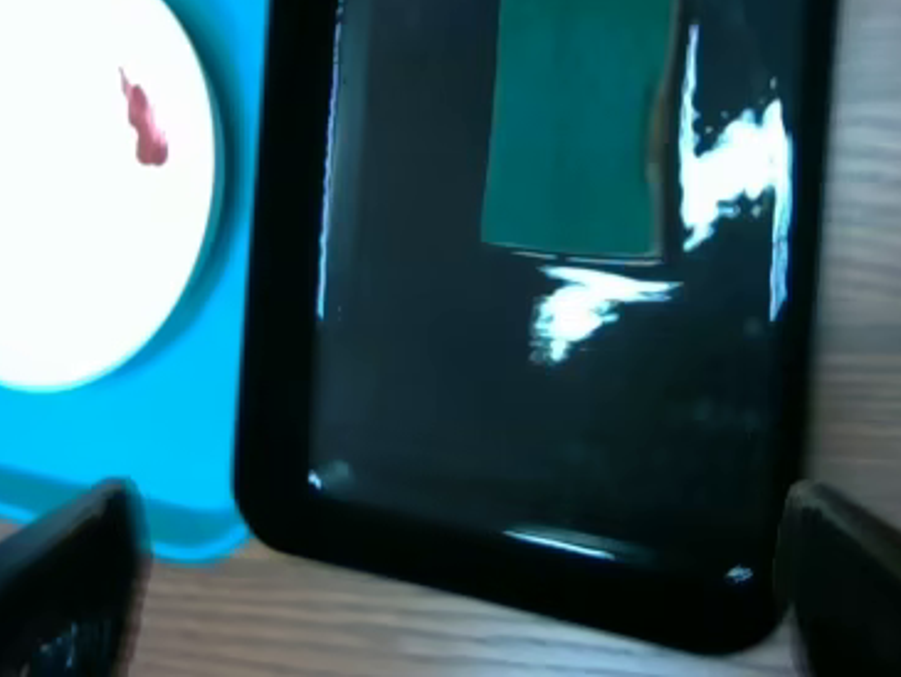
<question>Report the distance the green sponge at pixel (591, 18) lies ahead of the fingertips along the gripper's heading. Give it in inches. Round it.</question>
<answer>About 8 in</answer>
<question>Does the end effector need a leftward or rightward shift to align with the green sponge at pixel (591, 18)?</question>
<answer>Right</answer>
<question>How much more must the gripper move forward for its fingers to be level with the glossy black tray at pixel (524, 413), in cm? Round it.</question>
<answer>About 17 cm</answer>
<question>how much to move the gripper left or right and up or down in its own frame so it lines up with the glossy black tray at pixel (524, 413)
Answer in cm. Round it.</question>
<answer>2 cm right, 11 cm down</answer>
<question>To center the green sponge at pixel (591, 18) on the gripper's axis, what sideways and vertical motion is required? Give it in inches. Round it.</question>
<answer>2 in right, 1 in up</answer>
